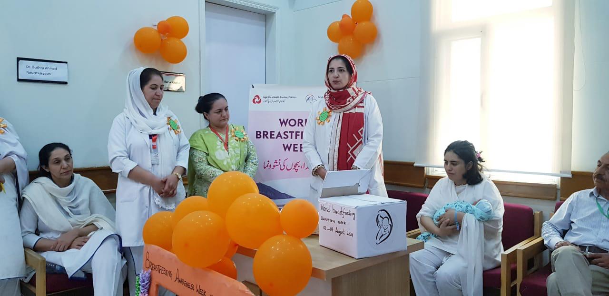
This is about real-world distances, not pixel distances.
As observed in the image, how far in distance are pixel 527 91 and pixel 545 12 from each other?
1.75 feet

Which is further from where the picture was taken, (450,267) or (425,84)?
(425,84)

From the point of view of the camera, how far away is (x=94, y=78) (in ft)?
10.9

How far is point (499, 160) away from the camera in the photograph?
3.13 meters

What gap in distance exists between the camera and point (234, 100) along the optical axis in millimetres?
4469

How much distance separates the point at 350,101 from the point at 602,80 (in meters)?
1.58

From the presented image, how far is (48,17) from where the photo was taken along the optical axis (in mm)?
3111

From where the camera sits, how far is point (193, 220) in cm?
135

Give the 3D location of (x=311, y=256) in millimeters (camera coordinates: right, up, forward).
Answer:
(24, -357, 1436)

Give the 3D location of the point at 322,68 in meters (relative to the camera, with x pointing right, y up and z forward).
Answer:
(0.19, 0.81, 4.46)

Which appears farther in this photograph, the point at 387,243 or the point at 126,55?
the point at 126,55

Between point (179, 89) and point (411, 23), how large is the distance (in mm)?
2081

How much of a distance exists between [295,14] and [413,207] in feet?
8.23

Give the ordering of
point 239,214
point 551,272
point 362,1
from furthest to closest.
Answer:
point 362,1
point 551,272
point 239,214

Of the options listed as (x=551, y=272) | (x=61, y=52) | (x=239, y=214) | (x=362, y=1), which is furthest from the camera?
(x=362, y=1)

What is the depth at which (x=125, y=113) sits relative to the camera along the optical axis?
2.75 meters

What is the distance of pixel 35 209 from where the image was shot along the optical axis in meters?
2.61

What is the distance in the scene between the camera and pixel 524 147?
303 centimetres

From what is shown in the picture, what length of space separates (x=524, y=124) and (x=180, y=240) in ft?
8.55

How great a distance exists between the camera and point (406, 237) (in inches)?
59.7

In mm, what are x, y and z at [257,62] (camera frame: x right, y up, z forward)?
(-505, 921, 4691)

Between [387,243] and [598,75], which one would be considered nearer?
[387,243]

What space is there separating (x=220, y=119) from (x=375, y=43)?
5.57 feet
